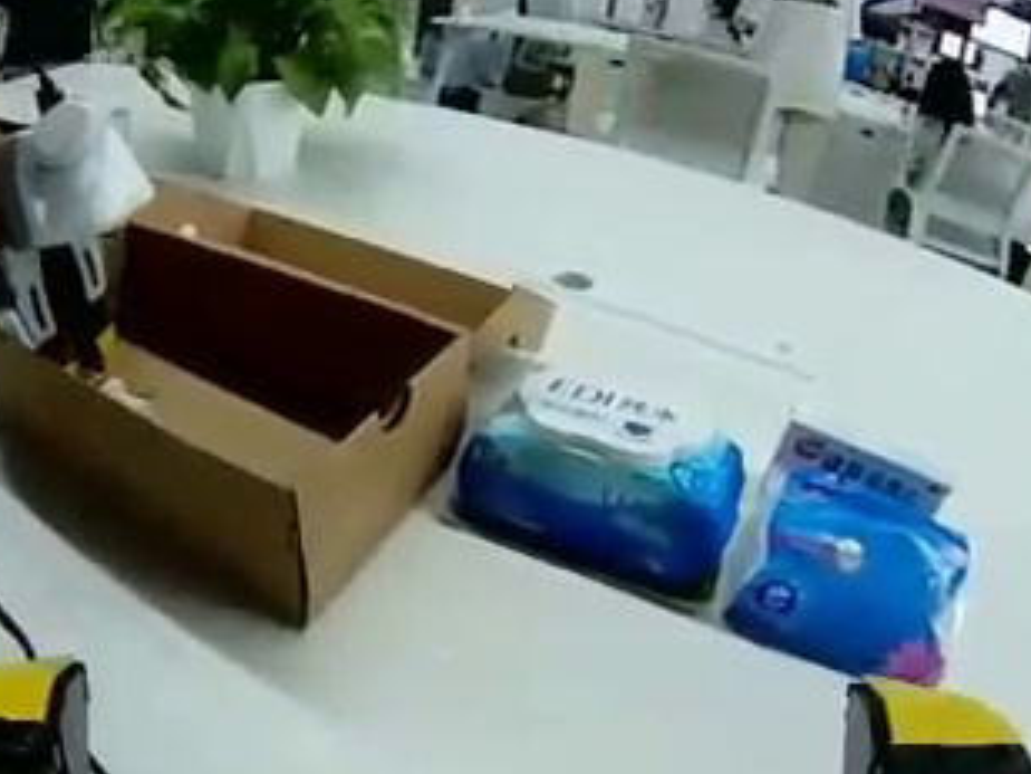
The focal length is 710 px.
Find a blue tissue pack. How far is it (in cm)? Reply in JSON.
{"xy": [584, 470], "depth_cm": 35.1}
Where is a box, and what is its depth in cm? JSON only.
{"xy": [292, 360], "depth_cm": 44.5}
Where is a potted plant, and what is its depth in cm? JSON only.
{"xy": [249, 41], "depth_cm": 70.1}
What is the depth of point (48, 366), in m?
0.321
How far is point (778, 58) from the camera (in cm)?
241.7
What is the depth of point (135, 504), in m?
0.333
